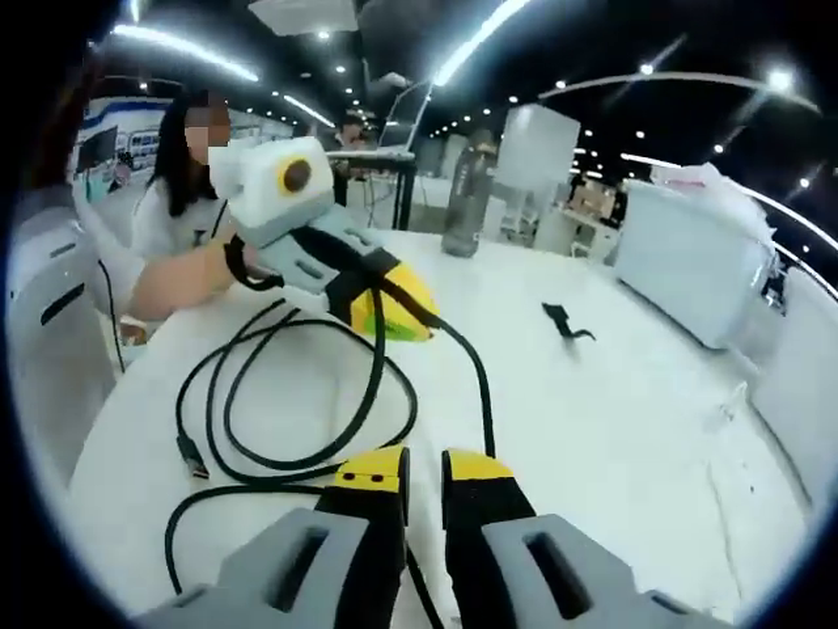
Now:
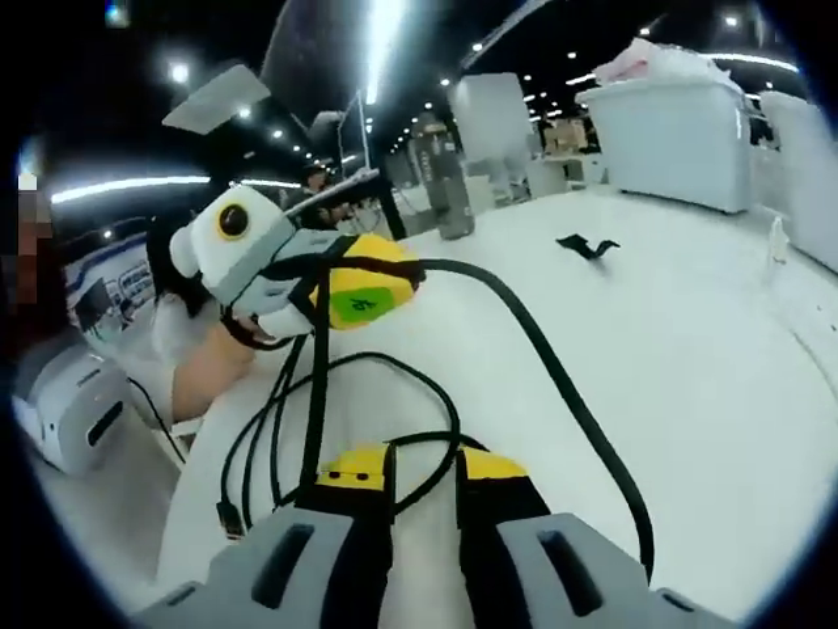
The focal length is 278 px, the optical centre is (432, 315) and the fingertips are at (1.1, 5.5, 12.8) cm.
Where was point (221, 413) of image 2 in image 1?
[179, 328]
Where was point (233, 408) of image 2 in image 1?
[193, 327]
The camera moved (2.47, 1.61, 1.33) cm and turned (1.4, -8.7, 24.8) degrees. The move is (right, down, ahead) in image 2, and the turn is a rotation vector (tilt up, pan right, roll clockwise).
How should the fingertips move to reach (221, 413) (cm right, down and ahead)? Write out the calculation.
Match in image 1: (179, 328)
Lens distortion: too large to triangulate
Depth by eye ~ 22.1 cm
Right of the camera ~ -22.8 cm
Down from the camera ~ 10.6 cm
Offset = (right, down, depth) - fingertips = (-22.8, 10.6, 22.1) - (1.1, 5.5, 12.8) = (-23.9, 5.1, 9.3) cm
If I closed now, would that point be between the fingertips? no
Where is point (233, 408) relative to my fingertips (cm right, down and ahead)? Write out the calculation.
Match in image 1: (193, 327)
Lens distortion: too large to triangulate
Depth by eye ~ 22.4 cm
Right of the camera ~ -21.0 cm
Down from the camera ~ 9.8 cm
Offset = (right, down, depth) - fingertips = (-21.0, 9.8, 22.4) - (1.1, 5.5, 12.8) = (-22.1, 4.3, 9.6) cm
If I closed now, would that point be between the fingertips? no
